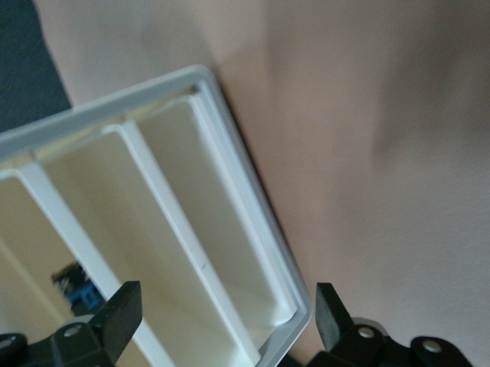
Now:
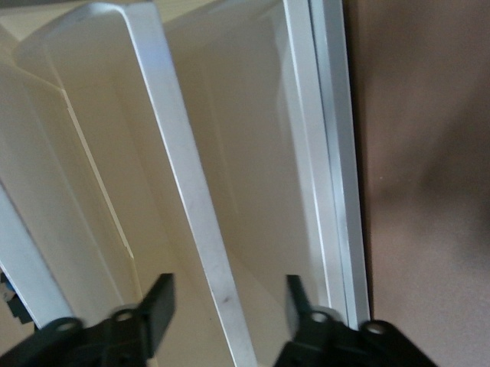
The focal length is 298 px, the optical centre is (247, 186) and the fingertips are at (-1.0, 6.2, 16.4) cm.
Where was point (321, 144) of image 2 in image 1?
[236, 169]
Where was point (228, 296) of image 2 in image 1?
[205, 264]
